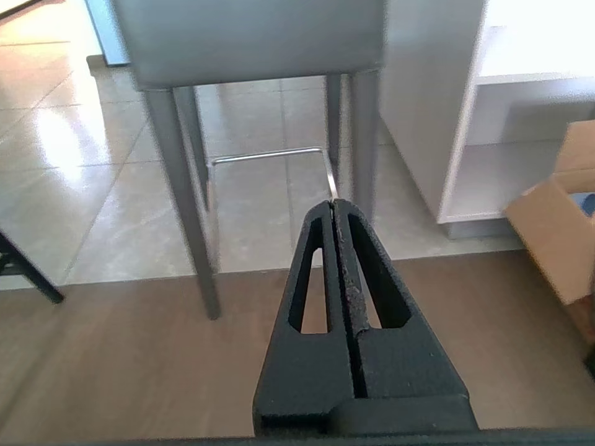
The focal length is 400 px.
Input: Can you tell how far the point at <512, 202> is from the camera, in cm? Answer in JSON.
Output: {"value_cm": 95}
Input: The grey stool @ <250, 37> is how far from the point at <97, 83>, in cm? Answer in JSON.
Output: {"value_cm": 195}
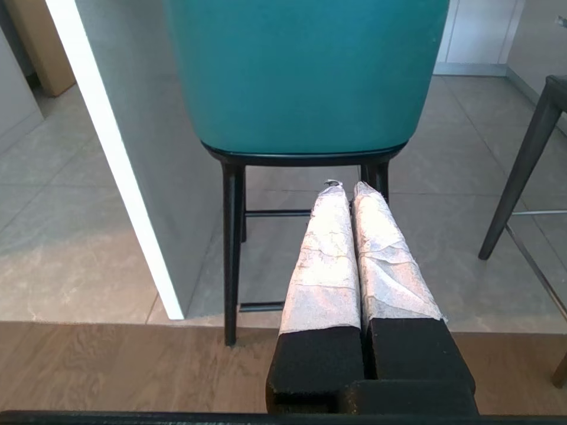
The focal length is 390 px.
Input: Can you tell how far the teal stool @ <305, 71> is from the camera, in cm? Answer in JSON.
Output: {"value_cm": 52}
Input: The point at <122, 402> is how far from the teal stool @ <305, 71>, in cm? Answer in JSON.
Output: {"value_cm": 82}
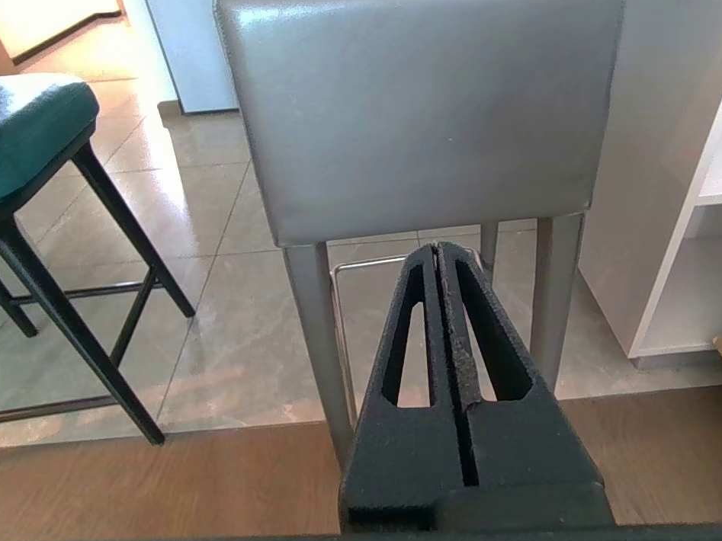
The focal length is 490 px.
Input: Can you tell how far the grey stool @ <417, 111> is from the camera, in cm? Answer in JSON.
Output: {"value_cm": 49}
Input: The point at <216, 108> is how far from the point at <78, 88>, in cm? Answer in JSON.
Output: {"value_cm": 159}
